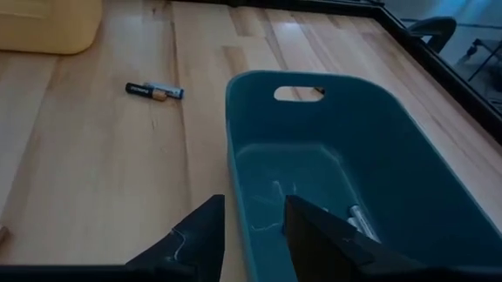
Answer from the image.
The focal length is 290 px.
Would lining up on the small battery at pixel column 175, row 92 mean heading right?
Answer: No.
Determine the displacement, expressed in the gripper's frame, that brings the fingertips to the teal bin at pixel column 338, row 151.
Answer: 3.9 in to the right; 1.4 in down; 6.6 in forward.
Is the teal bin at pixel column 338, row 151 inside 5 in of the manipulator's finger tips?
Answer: No.
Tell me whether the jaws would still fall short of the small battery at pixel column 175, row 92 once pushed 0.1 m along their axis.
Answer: Yes.
